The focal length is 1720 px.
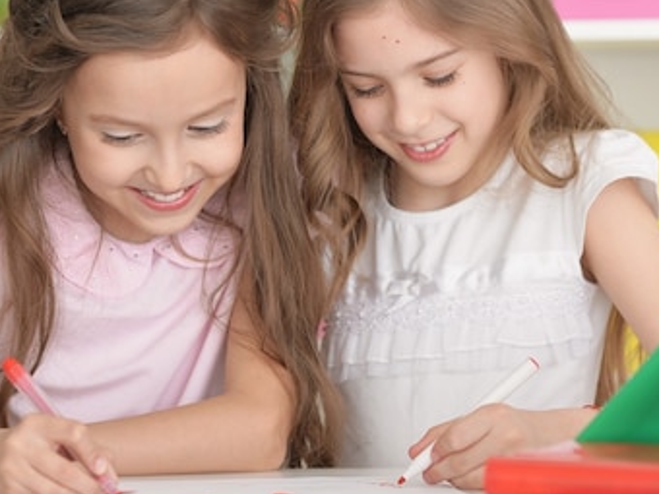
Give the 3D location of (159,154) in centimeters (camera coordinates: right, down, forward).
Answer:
(-14, -7, 138)

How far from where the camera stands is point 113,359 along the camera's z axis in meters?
1.57

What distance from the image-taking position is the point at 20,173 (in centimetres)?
152

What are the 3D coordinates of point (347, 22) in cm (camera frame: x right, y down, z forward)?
(2, -19, 148)

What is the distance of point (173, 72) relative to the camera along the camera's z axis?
4.53 feet

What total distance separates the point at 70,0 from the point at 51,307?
291 millimetres

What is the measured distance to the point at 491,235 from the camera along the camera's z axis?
1.59m

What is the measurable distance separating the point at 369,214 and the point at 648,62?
1.16 meters

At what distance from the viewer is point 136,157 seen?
4.58ft

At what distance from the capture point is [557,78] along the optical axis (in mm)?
1550

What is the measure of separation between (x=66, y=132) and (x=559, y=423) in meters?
0.50

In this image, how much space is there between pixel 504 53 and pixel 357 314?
0.28m

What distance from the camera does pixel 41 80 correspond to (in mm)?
1426

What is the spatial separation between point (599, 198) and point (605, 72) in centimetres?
119

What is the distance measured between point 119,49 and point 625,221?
47 centimetres

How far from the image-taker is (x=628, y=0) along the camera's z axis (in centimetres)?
234

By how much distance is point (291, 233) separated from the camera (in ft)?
4.93

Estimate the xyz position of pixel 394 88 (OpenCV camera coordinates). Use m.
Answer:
(0.05, -0.13, 1.45)
